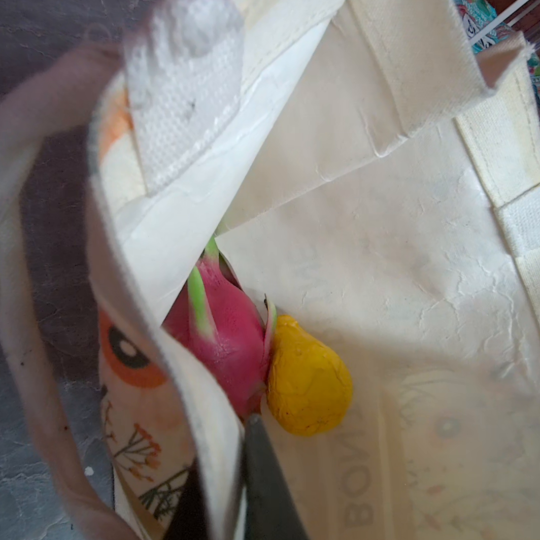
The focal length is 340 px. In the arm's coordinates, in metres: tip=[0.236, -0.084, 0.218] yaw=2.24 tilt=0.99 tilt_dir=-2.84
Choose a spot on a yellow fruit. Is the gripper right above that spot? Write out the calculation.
Yellow fruit: at (307, 386)
Going straight down, the gripper lands at: (96, 420)
Gap right in the image: about 0.124 m
Gap up in the image: about 0.020 m
Image right, in the arm's axes = (cos(yaw), sin(yaw)) = (cos(2.24), sin(2.24)) = (-0.620, 0.784)
Image up, in the arm's axes = (-sin(yaw), cos(yaw)) = (-0.784, -0.620)
Move = gap right * image right + gap up * image up = 0.124 * (-0.620, 0.784) + 0.020 * (-0.784, -0.620) = (-0.093, 0.085) m
Target = tip + move = (0.236, -0.084) + (-0.093, 0.085) = (0.143, 0.001) m
Distance to move = sqrt((-0.093)^2 + 0.085^2) = 0.126 m
Lined up (within 0.02 m)? 0.126 >= 0.02, so no
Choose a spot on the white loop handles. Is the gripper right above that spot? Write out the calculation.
White loop handles: at (187, 96)
Going straight down, the gripper lands at: (96, 420)
Gap right in the image: about -0.034 m (measured in the arm's xy plane; from this camera angle, the point appears right of the landing spot)
Gap up in the image: about 0.062 m
Image right, in the arm's axes = (cos(yaw), sin(yaw)) = (cos(2.24), sin(2.24)) = (-0.620, 0.784)
Image up, in the arm's axes = (-sin(yaw), cos(yaw)) = (-0.784, -0.620)
Move = gap right * image right + gap up * image up = -0.034 * (-0.620, 0.784) + 0.062 * (-0.784, -0.620) = (-0.028, -0.065) m
Target = tip + move = (0.236, -0.084) + (-0.028, -0.065) = (0.208, -0.149) m
Distance to move = sqrt((-0.028)^2 + (-0.065)^2) = 0.071 m
Lined up (within 0.02 m)? 0.071 >= 0.02, so no
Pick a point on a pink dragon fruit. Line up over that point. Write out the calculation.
Pink dragon fruit: at (221, 344)
Going straight down, the gripper lands at: (96, 420)
Gap right in the image: about 0.057 m
Gap up in the image: about 0.043 m
Image right, in the arm's axes = (cos(yaw), sin(yaw)) = (cos(2.24), sin(2.24)) = (-0.620, 0.784)
Image up, in the arm's axes = (-sin(yaw), cos(yaw)) = (-0.784, -0.620)
Move = gap right * image right + gap up * image up = 0.057 * (-0.620, 0.784) + 0.043 * (-0.784, -0.620) = (-0.069, 0.018) m
Target = tip + move = (0.236, -0.084) + (-0.069, 0.018) = (0.167, -0.066) m
Distance to move = sqrt((-0.069)^2 + 0.018^2) = 0.071 m
Lined up before moving (within 0.02 m)? 0.071 >= 0.02, so no
